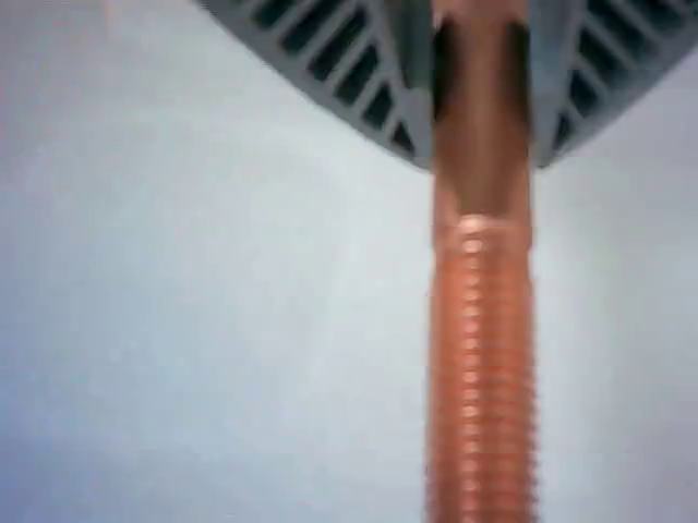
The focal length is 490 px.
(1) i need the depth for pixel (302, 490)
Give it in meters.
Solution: About 0.210m
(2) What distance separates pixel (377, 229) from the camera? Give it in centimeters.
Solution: About 15.8cm
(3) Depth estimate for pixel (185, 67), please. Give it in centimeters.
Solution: About 13.2cm
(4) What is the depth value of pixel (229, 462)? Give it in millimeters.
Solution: About 198mm
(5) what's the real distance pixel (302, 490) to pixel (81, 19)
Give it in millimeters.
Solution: About 187mm
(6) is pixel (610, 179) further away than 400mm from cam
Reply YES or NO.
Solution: NO
